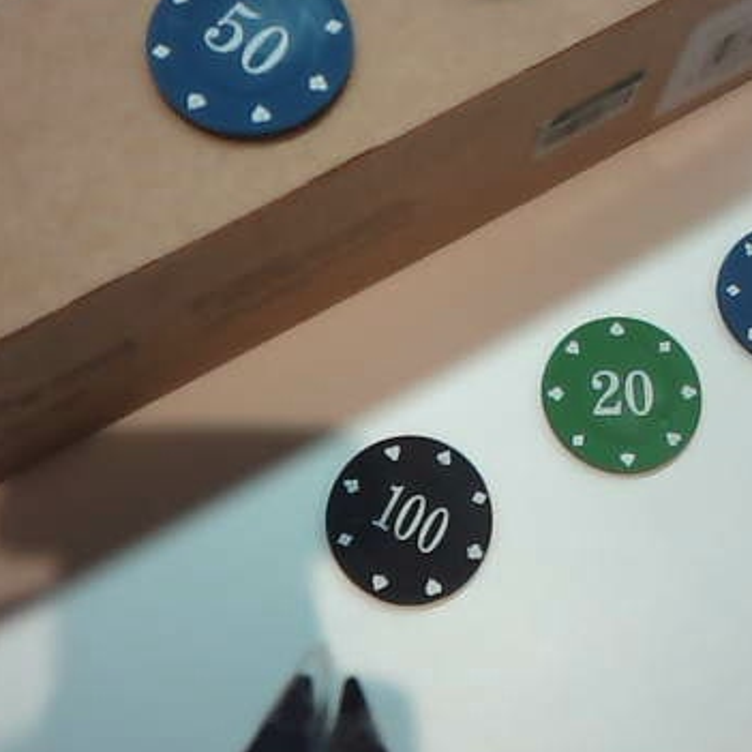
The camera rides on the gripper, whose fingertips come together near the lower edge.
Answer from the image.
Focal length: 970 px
The gripper is lined up with the rectangular box at [35, 262] once it moves 5.9 cm to the left and 0.6 cm up.
The along-axis distance from the fingertips to the chip at [410, 517] works out to 11.2 cm.
Relative to the jaws, the side-to-side position of the chip at [410, 517] is 0.7 cm to the right.
In the pointing direction, the distance still to close between the jaws and the rectangular box at [35, 262] is 9.1 cm.
